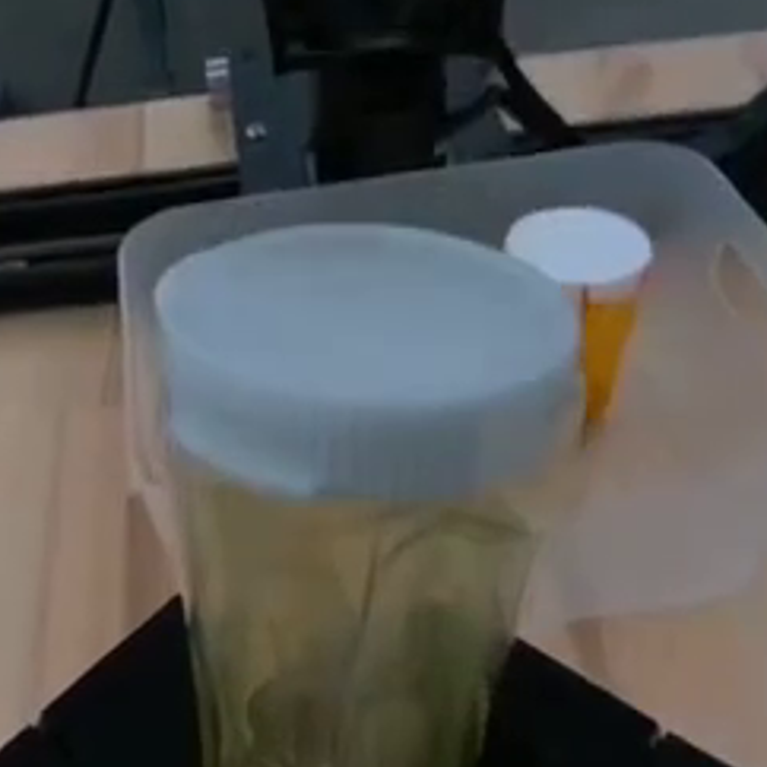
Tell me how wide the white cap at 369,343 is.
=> 2.5 centimeters
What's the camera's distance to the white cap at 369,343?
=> 6.4 centimeters
